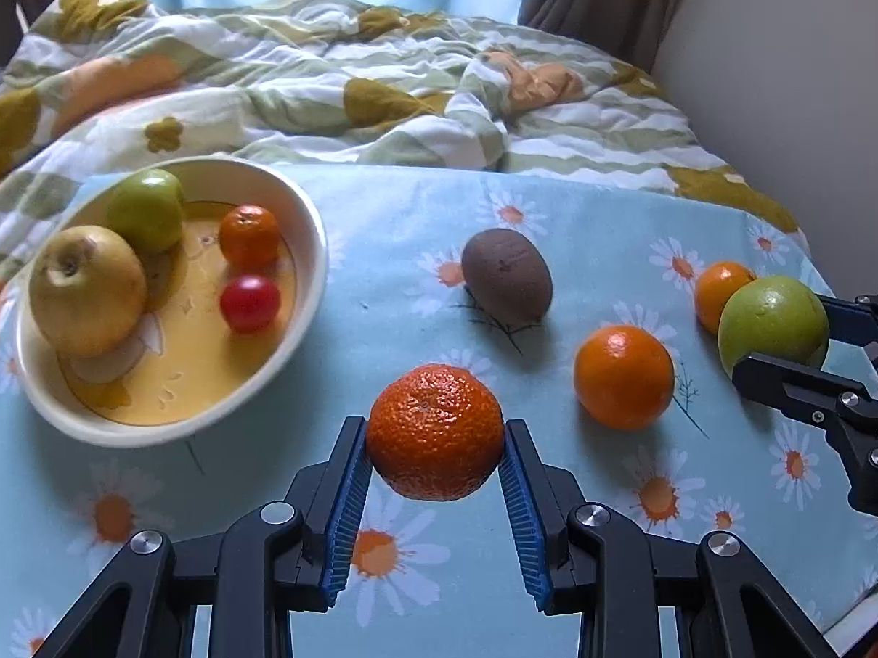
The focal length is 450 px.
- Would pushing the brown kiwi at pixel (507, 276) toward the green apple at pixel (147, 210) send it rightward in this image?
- No
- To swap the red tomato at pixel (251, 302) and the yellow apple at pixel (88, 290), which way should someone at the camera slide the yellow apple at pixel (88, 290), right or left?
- Right
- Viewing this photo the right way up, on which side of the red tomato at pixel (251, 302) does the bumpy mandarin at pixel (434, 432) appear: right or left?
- Right
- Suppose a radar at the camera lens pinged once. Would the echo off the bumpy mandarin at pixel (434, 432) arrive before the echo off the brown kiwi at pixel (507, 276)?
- Yes
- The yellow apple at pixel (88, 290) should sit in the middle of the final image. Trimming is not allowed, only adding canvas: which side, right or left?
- Left
